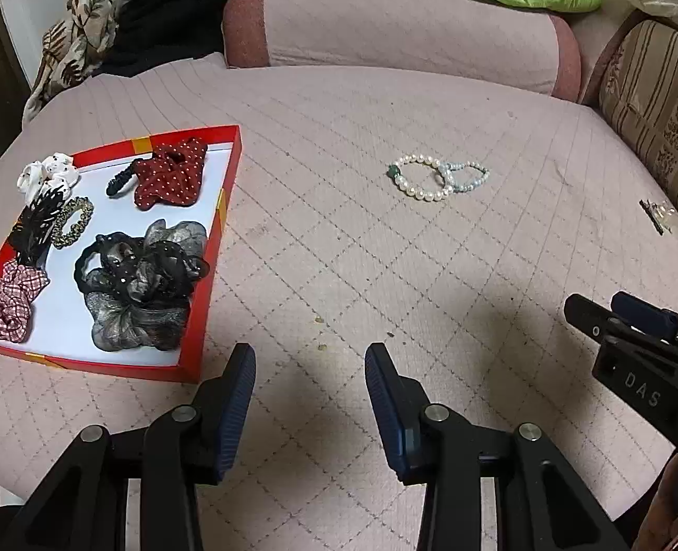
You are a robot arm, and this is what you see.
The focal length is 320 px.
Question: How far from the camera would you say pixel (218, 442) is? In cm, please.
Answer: Maybe 7.1 centimetres.

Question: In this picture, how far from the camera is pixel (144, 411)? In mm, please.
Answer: Close to 163 millimetres.

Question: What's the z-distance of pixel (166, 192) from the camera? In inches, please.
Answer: 9.9 inches from the camera.

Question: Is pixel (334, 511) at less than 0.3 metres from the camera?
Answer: Yes

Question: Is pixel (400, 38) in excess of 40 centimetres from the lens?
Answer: Yes

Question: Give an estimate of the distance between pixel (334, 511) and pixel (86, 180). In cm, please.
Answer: roughly 42.0 centimetres

